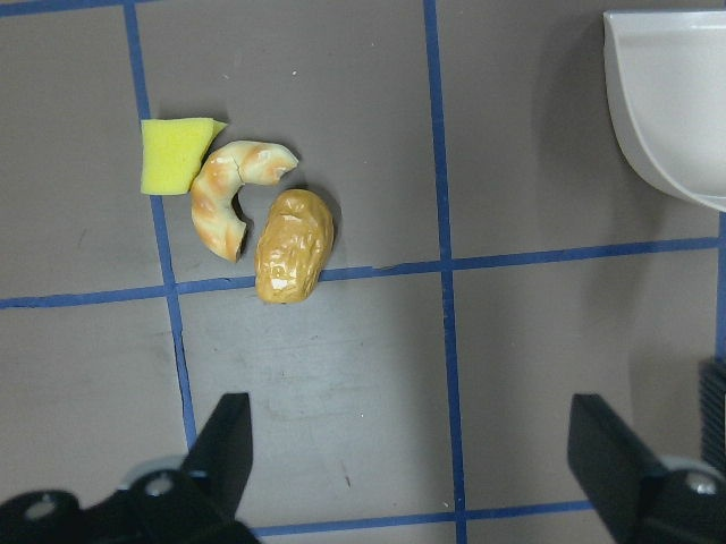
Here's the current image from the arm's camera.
Q: Under 29 centimetres from the camera, the spot at pixel <221, 92>?
A: no
Q: Please tell me the depth of the spot at pixel <335, 385> as seen from the camera. Answer in a sentence.
A: The scene depth at the spot at pixel <335, 385> is 46.4 centimetres.
Q: Give me the depth of the spot at pixel <76, 135>. Answer in a sentence.
A: The camera sees the spot at pixel <76, 135> at a depth of 43.8 centimetres.
